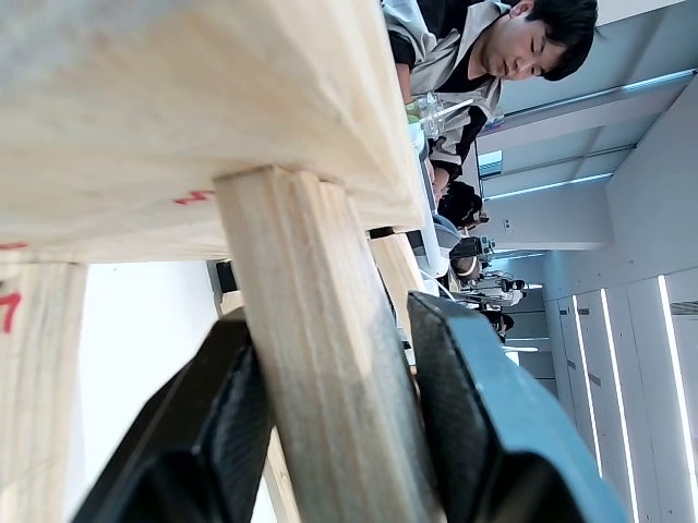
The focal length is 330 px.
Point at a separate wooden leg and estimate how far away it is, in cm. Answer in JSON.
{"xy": [316, 304], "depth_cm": 6.4}
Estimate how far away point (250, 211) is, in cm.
6.6
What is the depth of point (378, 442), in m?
0.062
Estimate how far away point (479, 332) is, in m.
0.066
